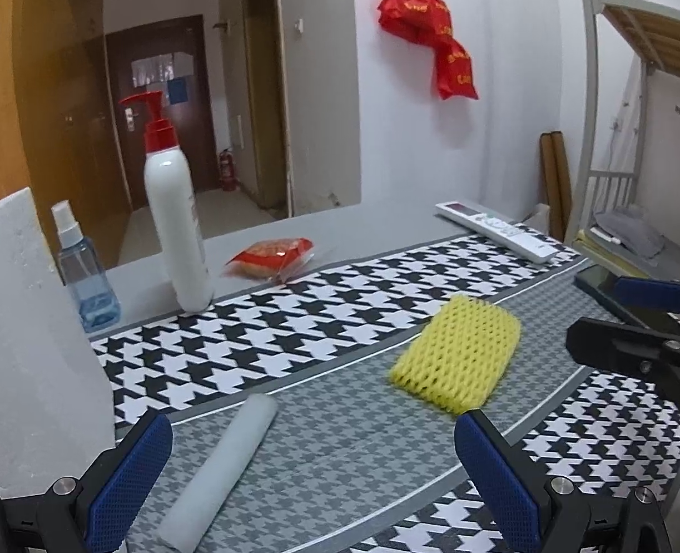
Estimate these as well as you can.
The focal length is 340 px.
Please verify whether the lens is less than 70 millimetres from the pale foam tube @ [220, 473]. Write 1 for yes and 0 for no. 0
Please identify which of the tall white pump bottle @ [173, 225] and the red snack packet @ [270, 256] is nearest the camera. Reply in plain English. Weighing the tall white pump bottle @ [173, 225] against the red snack packet @ [270, 256] for camera distance, the nearer is the tall white pump bottle.
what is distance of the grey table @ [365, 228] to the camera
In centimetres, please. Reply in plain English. In camera coordinates, the grey table @ [365, 228] has a depth of 45.3 centimetres.
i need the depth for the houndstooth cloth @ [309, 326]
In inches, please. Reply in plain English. In this image, the depth of the houndstooth cloth @ [309, 326] is roughly 10.8 inches.
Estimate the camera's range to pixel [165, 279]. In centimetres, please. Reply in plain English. The estimated depth of pixel [165, 279] from the camera is 35.1 centimetres.
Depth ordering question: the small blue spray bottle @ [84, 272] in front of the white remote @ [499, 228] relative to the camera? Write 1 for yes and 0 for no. 1
